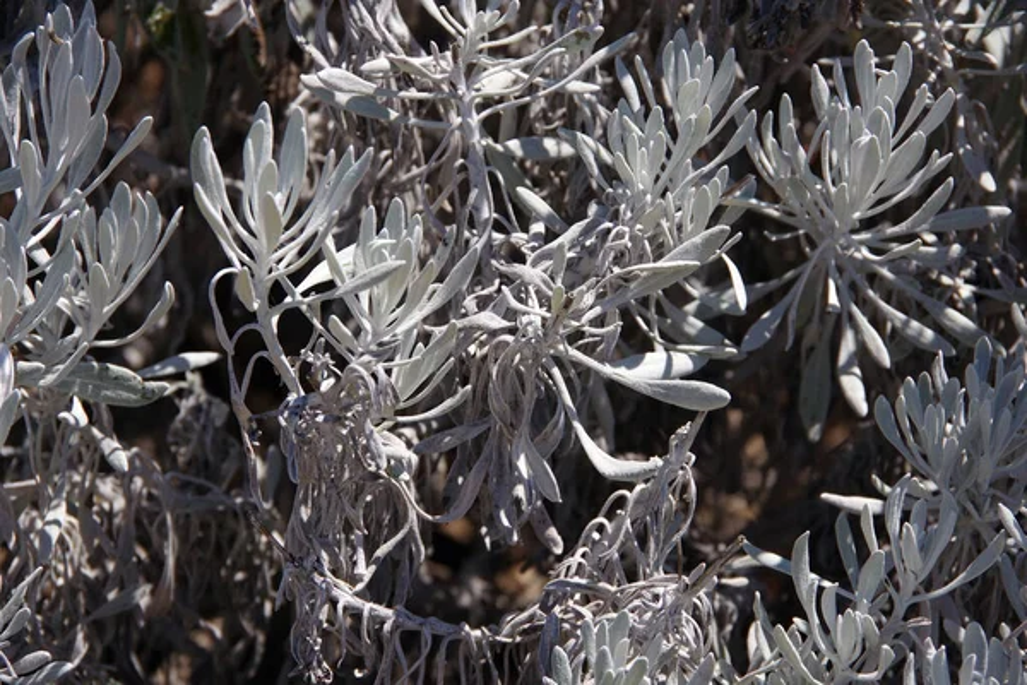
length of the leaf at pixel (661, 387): 0.044 m
